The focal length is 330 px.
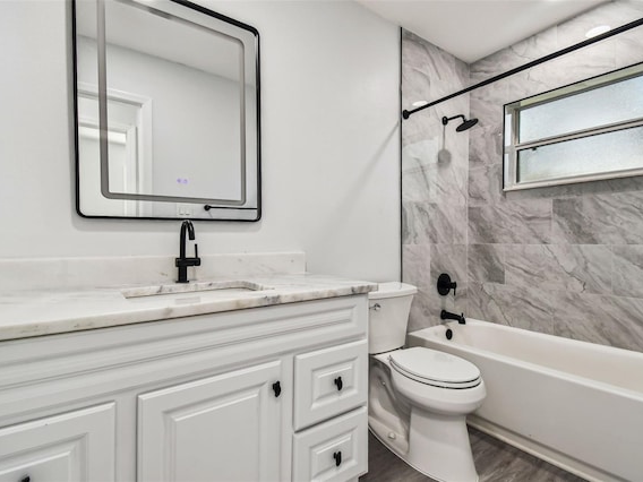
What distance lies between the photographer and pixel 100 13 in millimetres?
1239

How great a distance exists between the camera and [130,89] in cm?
130

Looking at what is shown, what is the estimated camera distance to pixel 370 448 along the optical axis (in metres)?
1.74

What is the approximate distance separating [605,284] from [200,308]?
2283 millimetres

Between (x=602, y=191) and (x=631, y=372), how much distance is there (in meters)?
1.03

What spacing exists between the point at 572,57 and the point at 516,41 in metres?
0.40

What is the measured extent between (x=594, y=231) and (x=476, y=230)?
727 mm

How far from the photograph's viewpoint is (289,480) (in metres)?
1.07

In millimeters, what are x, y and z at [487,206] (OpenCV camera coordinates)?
(1252, -260, 2498)

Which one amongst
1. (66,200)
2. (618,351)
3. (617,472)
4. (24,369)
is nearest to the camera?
(24,369)

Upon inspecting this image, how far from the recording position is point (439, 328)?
2.33 m

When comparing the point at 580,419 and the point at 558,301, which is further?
the point at 558,301

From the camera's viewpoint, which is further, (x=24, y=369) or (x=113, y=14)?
(x=113, y=14)

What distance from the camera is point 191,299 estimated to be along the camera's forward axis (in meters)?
1.02

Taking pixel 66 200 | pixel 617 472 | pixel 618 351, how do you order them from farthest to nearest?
pixel 618 351 → pixel 617 472 → pixel 66 200

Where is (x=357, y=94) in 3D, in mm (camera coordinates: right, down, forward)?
(213, -879, 1984)

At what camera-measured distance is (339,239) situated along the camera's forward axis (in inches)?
75.5

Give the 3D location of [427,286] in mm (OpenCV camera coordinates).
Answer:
(751, 326, 2348)

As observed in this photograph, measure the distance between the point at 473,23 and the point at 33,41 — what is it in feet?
7.61

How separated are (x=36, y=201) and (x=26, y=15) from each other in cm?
63

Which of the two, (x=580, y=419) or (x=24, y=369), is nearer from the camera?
(x=24, y=369)

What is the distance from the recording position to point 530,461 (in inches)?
64.1

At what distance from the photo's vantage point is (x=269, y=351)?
1022mm
